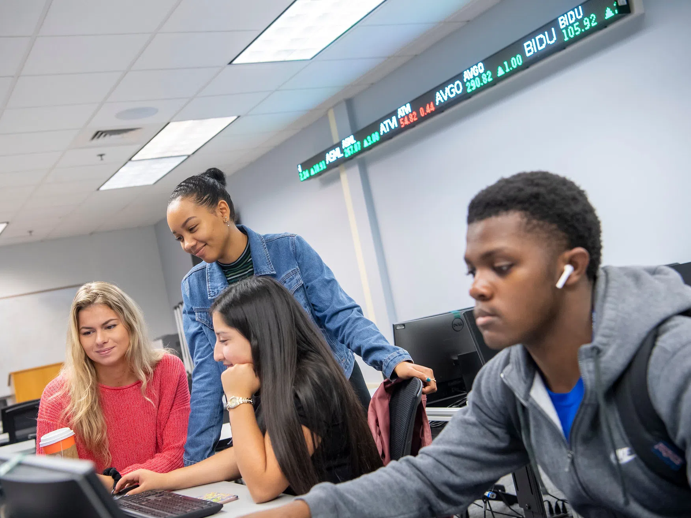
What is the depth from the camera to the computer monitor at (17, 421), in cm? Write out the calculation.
Opposite edges: (20, 403), (20, 441)
Physical span across the line of sight ≈ 27.9 cm
Span in the image = 441 - 403 = 38 px
Focal length ≈ 670 px
Distance from the camera = focal length · physical span / span in the image = 670 · 27.9 / 38 = 491.9 cm
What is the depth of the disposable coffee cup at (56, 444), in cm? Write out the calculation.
Opposite edges: (39, 442), (75, 442)
Physical span across the line of sight ≈ 8.0 cm
Span in the image = 75 - 39 = 36 px
Distance from the camera = focal length · physical span / span in the image = 670 · 8.0 / 36 = 148.9 cm
